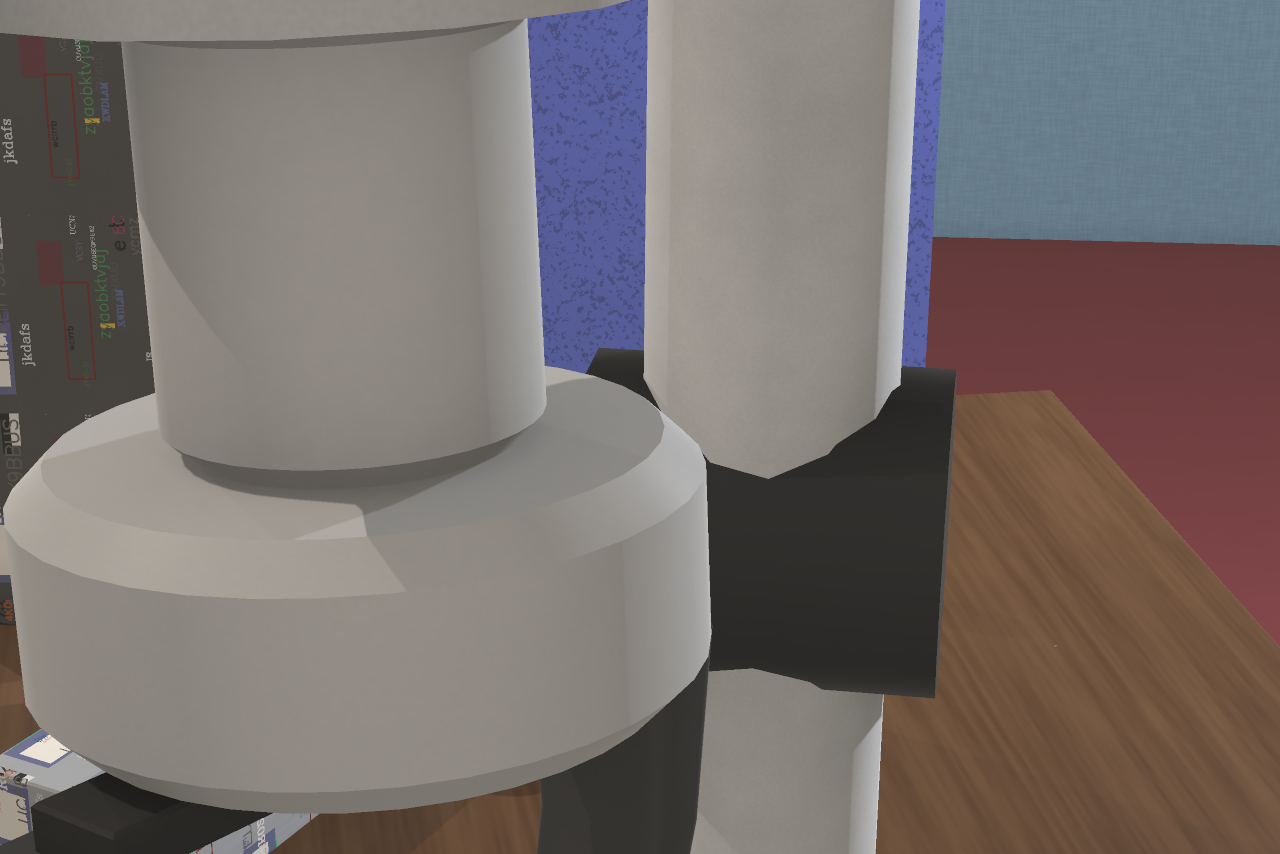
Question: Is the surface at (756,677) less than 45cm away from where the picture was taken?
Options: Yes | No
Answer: No

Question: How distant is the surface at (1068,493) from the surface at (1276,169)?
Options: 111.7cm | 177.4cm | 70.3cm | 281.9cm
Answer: 281.9cm

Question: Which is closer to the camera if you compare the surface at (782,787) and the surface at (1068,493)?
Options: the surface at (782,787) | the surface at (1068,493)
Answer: the surface at (782,787)

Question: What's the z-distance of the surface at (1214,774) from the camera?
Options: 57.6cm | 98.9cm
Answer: 98.9cm

